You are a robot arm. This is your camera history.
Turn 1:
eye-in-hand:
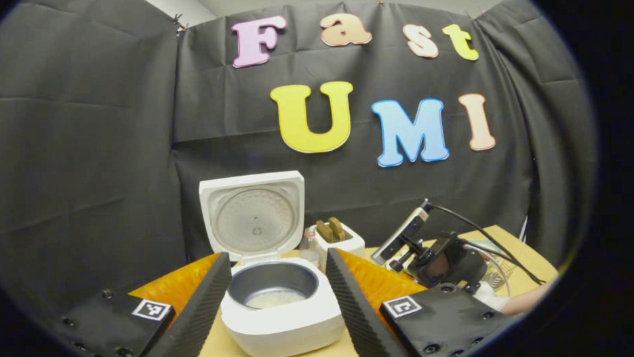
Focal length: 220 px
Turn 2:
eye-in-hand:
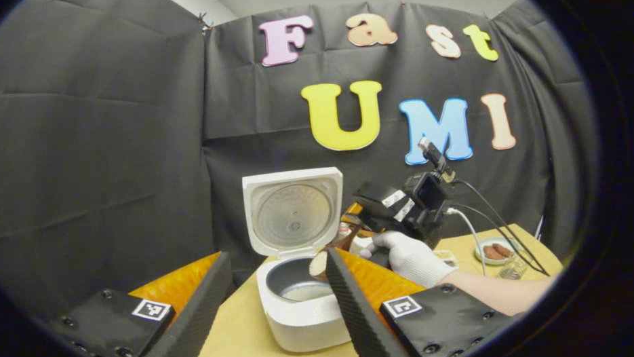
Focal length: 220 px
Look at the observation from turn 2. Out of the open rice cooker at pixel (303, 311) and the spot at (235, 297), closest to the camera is the open rice cooker at pixel (303, 311).
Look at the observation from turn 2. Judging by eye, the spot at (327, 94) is 89.7 cm from the camera.
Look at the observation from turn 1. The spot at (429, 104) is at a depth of 87.9 cm.
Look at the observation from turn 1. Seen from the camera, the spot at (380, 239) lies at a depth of 96.7 cm.
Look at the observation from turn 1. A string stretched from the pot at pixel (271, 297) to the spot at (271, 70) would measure 101.2 cm.
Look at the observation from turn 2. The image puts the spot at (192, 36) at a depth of 78.7 cm.
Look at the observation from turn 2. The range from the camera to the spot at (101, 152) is 44.0 cm.
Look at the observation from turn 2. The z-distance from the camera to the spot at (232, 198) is 98.4 cm.
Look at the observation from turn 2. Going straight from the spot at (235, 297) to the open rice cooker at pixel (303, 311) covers 28.8 cm.
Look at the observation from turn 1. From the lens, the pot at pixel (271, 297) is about 52.6 cm away.
